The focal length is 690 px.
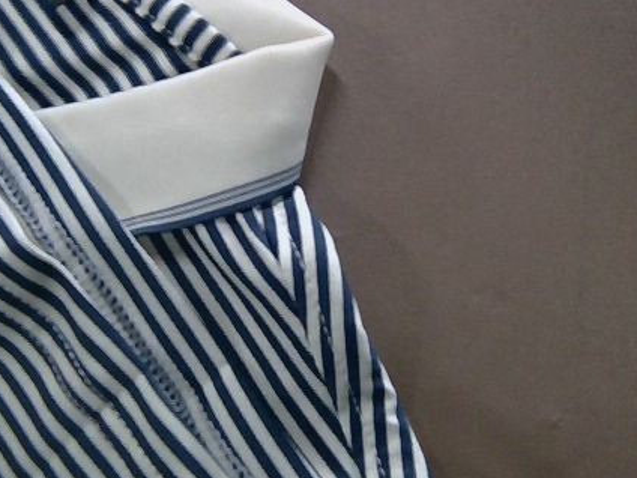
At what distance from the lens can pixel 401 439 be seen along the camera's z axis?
0.18 m

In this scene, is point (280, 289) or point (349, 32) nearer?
point (280, 289)

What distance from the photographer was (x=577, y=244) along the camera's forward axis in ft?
0.61

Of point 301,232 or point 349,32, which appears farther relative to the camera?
point 349,32

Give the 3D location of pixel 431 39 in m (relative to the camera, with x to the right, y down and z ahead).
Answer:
(0.032, -0.056, 0.195)

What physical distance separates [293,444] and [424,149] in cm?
8.5

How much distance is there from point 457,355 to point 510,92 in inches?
2.85

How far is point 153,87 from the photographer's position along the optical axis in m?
0.18

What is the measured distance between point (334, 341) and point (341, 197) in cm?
4.1

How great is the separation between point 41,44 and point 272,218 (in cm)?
8.4

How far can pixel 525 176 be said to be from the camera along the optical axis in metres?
0.19

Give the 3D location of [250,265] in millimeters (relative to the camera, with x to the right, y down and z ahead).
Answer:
(-17, 7, 174)

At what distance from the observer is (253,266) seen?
17.4 centimetres

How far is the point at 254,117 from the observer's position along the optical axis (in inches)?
7.00

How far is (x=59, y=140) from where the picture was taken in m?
0.18

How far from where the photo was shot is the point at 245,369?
0.18 m

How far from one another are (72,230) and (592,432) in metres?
0.14

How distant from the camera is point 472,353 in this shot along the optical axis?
183mm

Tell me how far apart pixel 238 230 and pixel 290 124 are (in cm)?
3.1

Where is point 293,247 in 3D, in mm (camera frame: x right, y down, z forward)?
(-6, 2, 173)
